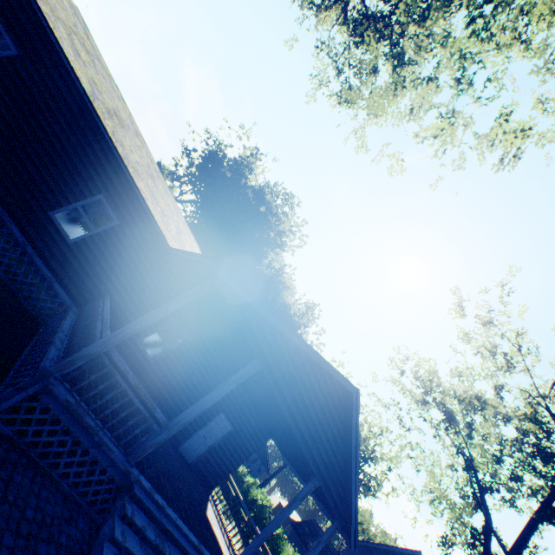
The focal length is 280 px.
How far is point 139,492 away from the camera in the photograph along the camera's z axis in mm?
5758

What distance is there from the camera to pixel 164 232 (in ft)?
29.8

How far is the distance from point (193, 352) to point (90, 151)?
26.1 feet

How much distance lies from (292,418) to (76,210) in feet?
57.0

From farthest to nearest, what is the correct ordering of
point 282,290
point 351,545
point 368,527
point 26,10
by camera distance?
point 368,527
point 282,290
point 351,545
point 26,10

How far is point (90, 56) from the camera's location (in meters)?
10.1

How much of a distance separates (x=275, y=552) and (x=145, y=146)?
27068mm

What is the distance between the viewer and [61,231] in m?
8.66

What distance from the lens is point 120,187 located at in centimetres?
932

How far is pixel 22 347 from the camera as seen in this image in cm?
702

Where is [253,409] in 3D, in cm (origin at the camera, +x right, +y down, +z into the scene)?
(-115, 635, 1333)

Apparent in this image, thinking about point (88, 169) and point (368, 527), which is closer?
point (88, 169)

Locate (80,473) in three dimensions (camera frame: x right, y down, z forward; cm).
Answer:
(-439, 437, 618)

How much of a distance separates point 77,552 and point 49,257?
7516 millimetres

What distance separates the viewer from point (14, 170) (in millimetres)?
7945

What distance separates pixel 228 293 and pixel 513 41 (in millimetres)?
14251

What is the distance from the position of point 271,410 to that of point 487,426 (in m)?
17.0

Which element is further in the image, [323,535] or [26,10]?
[323,535]

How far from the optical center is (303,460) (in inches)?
359

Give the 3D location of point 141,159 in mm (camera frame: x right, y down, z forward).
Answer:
(-5315, -4602, 10867)

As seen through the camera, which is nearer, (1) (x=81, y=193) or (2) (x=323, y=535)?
(1) (x=81, y=193)

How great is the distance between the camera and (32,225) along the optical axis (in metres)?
8.30

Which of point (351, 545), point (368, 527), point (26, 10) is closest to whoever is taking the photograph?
point (26, 10)
